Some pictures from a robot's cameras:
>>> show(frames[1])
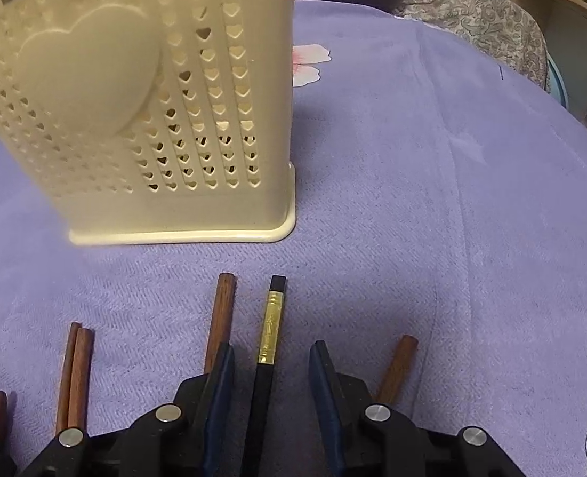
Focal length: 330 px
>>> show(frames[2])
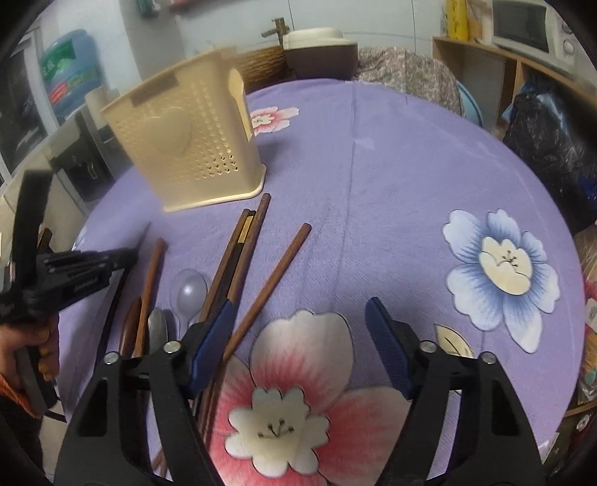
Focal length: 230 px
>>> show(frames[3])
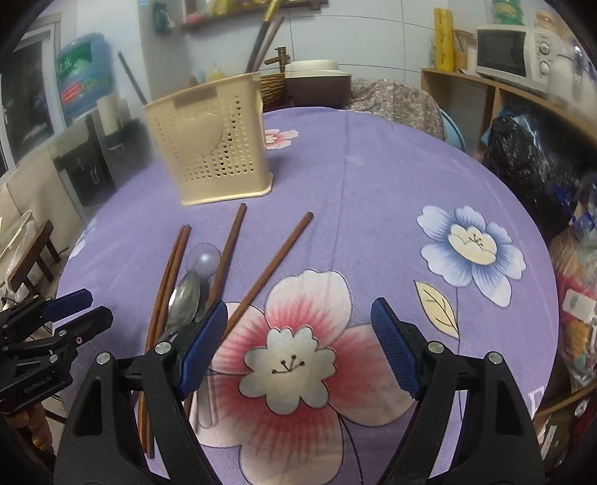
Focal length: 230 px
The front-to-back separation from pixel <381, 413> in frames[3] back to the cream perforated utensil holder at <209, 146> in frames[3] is 0.134 m.
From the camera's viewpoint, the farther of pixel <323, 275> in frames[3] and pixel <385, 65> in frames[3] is pixel <385, 65> in frames[3].
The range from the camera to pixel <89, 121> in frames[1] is 0.099 m.
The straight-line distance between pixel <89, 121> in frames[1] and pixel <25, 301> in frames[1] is 0.115 m.
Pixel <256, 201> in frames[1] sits 0.143 m from the camera.
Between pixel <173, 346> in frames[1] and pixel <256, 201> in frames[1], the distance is 0.073 m.
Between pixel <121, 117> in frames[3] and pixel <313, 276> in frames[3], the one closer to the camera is pixel <313, 276> in frames[3].
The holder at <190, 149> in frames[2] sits 0.190 m from the camera.
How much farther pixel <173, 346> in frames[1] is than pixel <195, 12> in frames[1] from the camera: 0.055 m.
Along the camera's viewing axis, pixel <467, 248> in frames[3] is 0.191 m out.
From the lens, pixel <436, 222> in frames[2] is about 0.179 m away.
